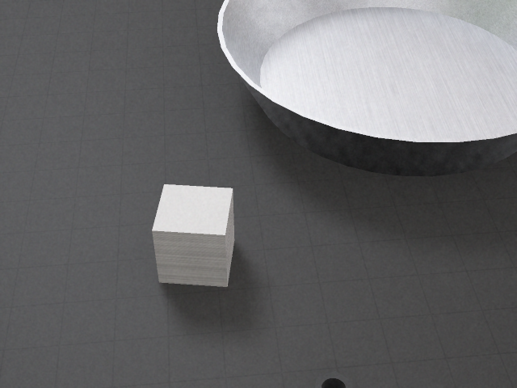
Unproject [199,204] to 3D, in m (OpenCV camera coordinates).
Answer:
(-0.029, 0.005, 0.373)

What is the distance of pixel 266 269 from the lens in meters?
0.392

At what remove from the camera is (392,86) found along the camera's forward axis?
0.503 meters

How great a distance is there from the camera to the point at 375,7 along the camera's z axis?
57.8 centimetres

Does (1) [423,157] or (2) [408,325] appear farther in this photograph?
(1) [423,157]

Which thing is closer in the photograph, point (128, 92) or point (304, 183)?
point (304, 183)

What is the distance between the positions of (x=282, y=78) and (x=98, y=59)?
0.429 ft

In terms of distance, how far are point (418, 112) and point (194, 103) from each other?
14.4 cm

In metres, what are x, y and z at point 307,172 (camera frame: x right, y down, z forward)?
(0.029, -0.013, 0.447)

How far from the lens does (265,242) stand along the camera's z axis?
0.406 metres

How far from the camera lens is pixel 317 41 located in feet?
1.783

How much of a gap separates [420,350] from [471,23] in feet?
0.974

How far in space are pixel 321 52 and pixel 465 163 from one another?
0.490ft

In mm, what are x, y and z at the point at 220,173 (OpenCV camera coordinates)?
(-22, -12, 446)

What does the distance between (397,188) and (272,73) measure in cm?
13.1

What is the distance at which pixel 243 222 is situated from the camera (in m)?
0.416

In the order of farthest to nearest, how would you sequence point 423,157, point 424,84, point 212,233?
1. point 424,84
2. point 423,157
3. point 212,233

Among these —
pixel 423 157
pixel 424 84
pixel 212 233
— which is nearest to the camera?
pixel 212 233

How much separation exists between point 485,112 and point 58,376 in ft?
0.991

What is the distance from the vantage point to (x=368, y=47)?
538mm

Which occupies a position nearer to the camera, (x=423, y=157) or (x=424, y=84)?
(x=423, y=157)

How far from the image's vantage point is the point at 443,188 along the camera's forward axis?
43.6cm

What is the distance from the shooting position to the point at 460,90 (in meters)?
0.499
